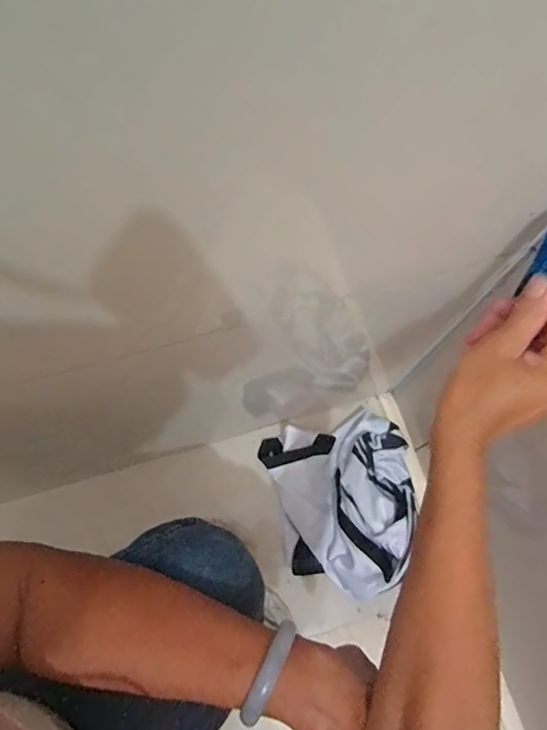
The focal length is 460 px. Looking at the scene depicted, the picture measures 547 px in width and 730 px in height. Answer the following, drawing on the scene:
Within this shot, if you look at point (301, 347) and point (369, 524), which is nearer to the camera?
point (369, 524)

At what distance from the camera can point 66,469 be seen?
62.8cm

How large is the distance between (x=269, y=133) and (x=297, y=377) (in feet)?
1.171

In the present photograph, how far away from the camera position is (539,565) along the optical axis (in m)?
0.667

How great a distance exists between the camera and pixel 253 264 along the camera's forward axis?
0.614 meters

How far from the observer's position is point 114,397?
0.623 m

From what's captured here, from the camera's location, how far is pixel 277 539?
0.673m

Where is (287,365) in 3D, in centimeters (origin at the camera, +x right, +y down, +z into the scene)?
(2.2, 0.1, 70.5)

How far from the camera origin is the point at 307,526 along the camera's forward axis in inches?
25.16

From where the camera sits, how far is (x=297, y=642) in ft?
0.984

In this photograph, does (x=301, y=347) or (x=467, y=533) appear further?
(x=301, y=347)

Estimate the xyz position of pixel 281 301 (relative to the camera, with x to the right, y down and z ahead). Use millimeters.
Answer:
(11, -93, 667)

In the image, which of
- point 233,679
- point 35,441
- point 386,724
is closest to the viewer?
point 386,724

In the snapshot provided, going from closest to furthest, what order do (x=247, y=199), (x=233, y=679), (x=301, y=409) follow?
(x=233, y=679)
(x=247, y=199)
(x=301, y=409)

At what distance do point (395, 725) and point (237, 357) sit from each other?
0.485m

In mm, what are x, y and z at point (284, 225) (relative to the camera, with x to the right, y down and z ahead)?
(14, -177, 581)

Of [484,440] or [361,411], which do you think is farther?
[361,411]

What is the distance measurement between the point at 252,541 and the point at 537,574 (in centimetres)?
42.0

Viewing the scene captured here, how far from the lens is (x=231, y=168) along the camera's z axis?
1.560 ft

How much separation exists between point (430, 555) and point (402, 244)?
18.65 inches

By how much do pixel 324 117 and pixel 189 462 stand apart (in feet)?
1.641

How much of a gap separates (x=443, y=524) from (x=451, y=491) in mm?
22

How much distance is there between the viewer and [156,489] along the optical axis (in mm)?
690
